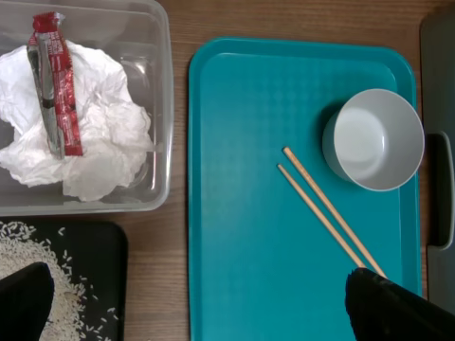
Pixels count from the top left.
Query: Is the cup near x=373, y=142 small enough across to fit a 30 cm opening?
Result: Yep
